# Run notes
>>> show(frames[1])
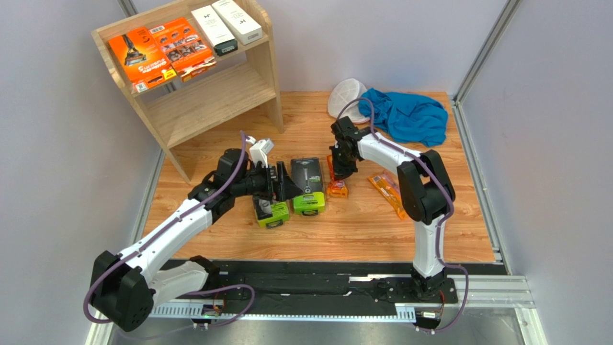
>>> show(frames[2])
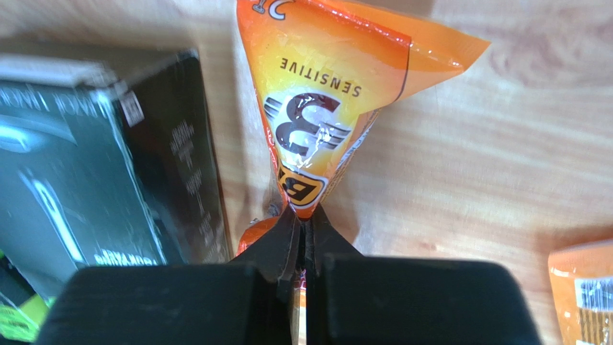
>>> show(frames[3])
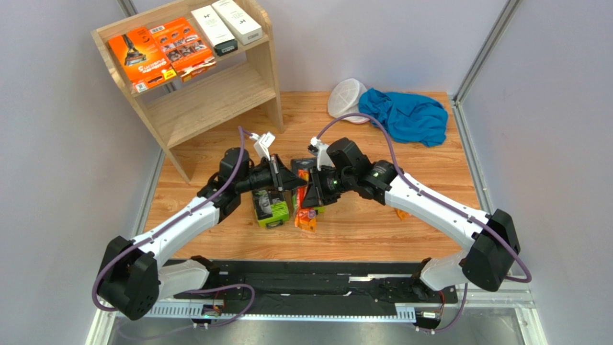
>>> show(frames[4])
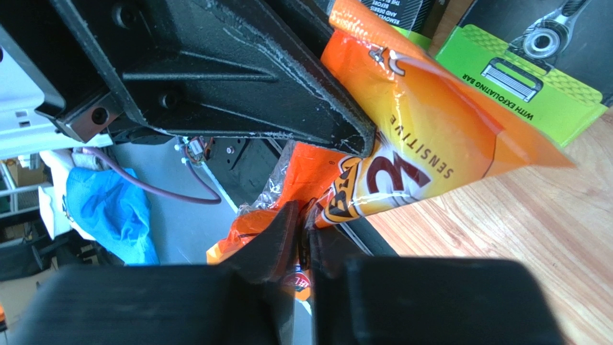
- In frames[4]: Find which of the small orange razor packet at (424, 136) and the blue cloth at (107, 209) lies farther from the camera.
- the blue cloth
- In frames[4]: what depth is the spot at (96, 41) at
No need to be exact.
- 9 cm
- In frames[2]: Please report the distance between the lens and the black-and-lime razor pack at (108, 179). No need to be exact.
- 11 cm
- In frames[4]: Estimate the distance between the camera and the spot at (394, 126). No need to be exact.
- 8 cm
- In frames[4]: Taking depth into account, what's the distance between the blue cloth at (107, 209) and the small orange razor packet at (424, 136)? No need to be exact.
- 73 cm
